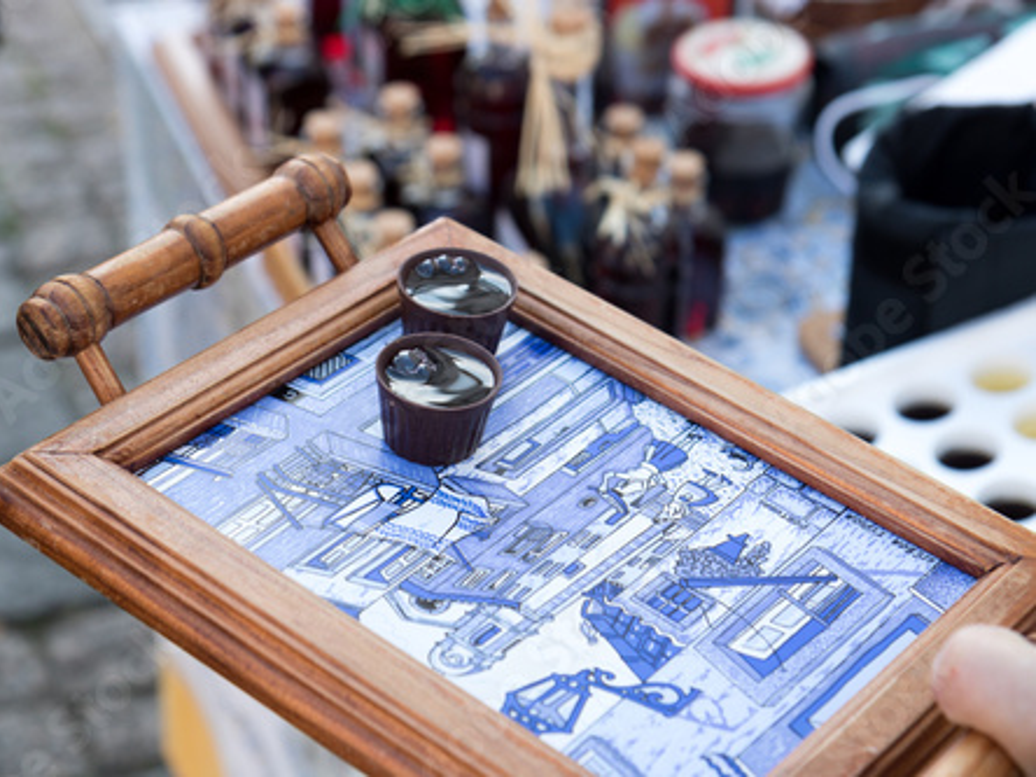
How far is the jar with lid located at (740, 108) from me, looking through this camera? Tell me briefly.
Roughly 115 cm from the viewpoint.
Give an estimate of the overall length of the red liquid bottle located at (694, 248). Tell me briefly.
Best guess, 10 cm.
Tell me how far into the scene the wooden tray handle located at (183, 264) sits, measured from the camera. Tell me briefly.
Roughly 74 cm.
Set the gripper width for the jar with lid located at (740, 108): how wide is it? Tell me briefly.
8 cm, roughly.
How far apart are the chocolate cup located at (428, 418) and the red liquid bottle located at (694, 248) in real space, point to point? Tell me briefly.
Just about 43 cm.
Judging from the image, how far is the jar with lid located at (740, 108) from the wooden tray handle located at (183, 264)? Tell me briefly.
About 49 cm.
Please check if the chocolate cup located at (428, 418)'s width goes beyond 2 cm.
yes
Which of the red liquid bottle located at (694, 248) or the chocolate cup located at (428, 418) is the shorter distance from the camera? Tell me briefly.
The chocolate cup sits closer.
